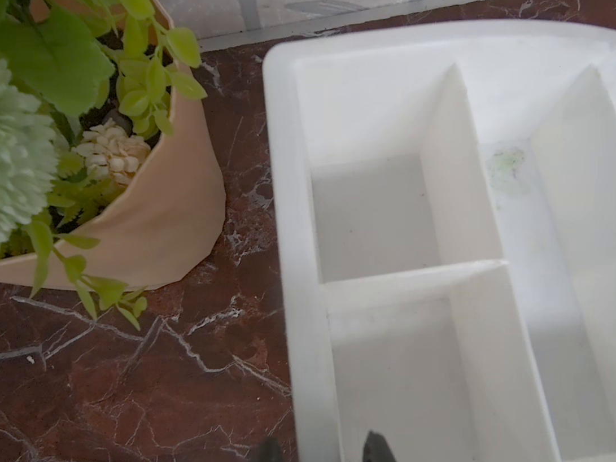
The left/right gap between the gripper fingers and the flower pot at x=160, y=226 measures 10 centimeters to the left.
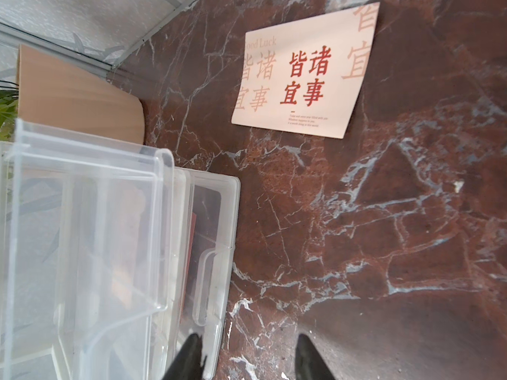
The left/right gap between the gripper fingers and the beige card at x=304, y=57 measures 5 centimeters to the right.
